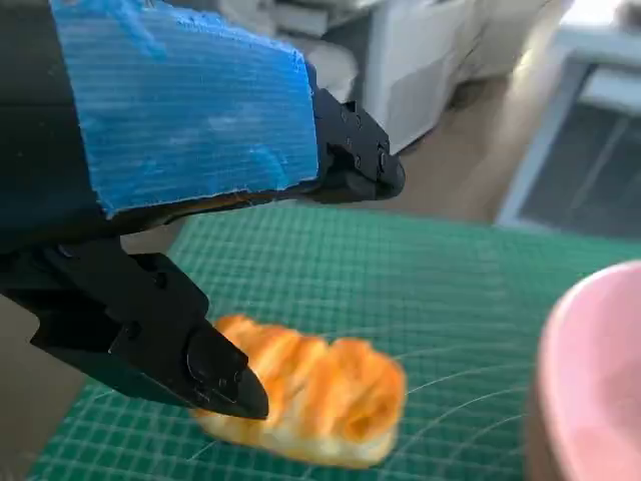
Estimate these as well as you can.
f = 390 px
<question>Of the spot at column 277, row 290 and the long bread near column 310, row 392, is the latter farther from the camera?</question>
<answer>no</answer>
